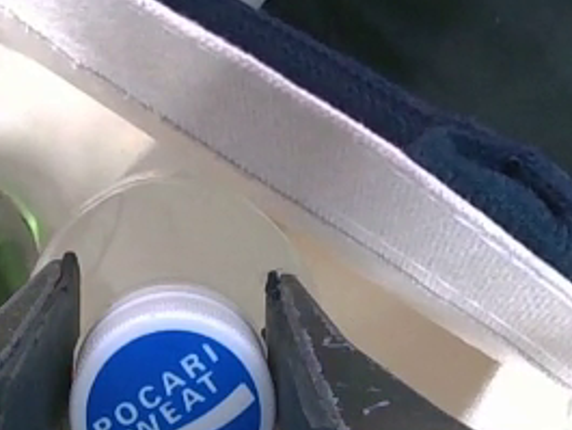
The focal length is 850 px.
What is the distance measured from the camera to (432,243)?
0.124 m

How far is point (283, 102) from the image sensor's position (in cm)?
10.7

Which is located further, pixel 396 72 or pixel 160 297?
pixel 396 72

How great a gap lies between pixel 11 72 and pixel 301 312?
0.246 meters

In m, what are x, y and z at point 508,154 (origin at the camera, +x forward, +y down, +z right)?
(0.123, -0.009, 0.031)

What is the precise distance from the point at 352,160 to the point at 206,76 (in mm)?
22

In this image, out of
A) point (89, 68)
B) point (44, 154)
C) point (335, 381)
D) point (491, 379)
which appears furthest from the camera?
point (44, 154)

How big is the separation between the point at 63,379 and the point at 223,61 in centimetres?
5.2

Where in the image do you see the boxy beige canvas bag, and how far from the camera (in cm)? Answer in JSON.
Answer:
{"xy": [238, 128], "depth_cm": 11.6}

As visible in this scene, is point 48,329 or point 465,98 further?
point 465,98

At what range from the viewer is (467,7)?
0.344 meters

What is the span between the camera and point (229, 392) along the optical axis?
0.382 feet

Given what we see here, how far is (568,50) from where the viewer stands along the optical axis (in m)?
0.361

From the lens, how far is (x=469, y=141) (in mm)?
119

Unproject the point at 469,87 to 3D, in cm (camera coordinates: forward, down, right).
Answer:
(35.5, -5.3, 7.5)

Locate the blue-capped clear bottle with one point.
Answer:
[171,400]

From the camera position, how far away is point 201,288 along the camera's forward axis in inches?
4.93

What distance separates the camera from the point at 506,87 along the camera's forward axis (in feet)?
1.175

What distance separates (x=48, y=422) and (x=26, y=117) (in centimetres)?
24.2
